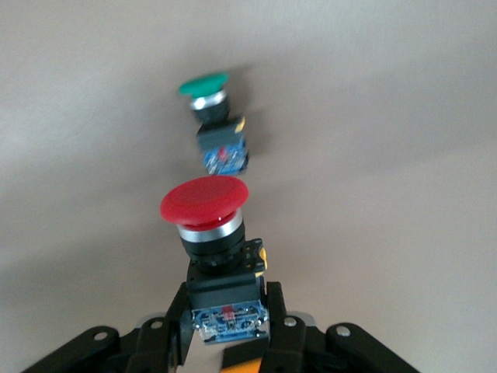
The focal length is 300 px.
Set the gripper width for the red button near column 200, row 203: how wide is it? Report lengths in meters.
0.038 m
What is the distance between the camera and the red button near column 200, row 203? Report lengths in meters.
0.126 m
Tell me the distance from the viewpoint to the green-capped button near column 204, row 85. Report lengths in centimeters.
22.0 cm
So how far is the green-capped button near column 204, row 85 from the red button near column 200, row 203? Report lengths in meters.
0.125 m
